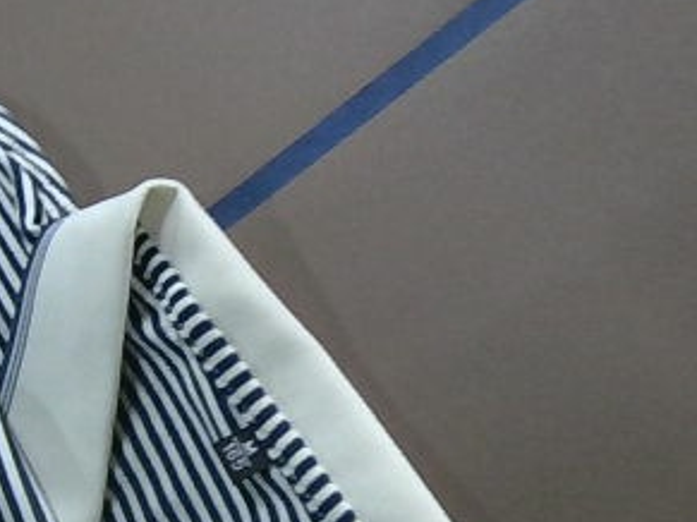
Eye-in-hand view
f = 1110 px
[request] Along the viewing direction, how far away is the point at (571, 422) (metres)? Roughly is fine.
[reply] 0.30 metres
[request] Please tell me the depth of the point at (269, 247) as seen from the camera. Answer in metres. Roughly is fine.
[reply] 0.34 metres
[request] Depth of the point at (444, 135) from the viewer (metres)? Roughly is fine.
[reply] 0.33 metres
[request] What is the direct line distance between the point at (94, 448) and the point at (149, 51) (metres)? Roughly is fine.
[reply] 0.13 metres
[request] How much distance lies between the point at (444, 135) and the point at (302, 489), point to point (metres)? Roughly is fine.
[reply] 0.11 metres
[request] hey which is further back, the point at (149, 51) or the point at (659, 278)
[reply] the point at (149, 51)
[request] how far is the point at (269, 247) from the point at (571, 422) in real life
Answer in metres. Roughly is fine.
[reply] 0.11 metres
